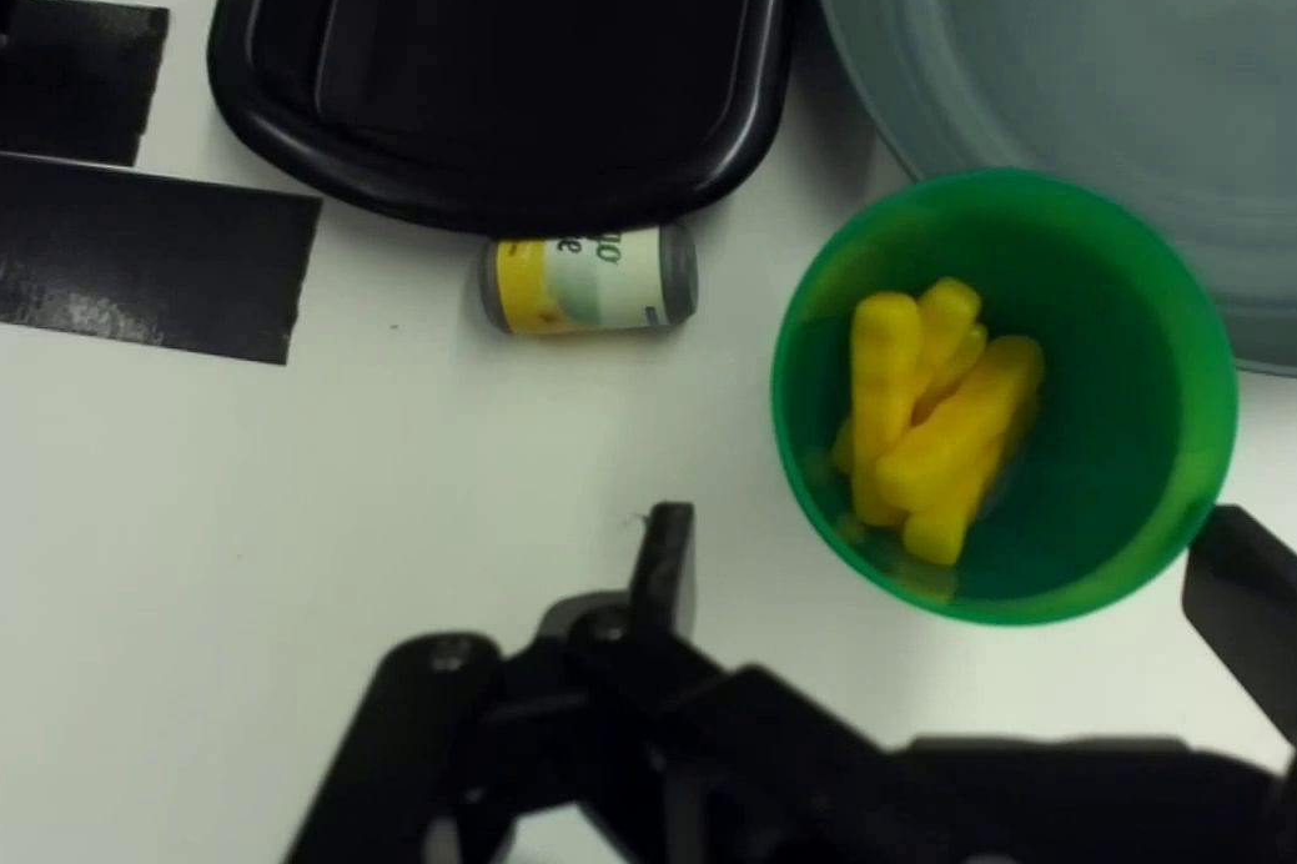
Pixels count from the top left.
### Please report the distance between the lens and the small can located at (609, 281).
~0.231 meters

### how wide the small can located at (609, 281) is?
~0.024 meters

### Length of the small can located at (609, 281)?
~0.055 meters

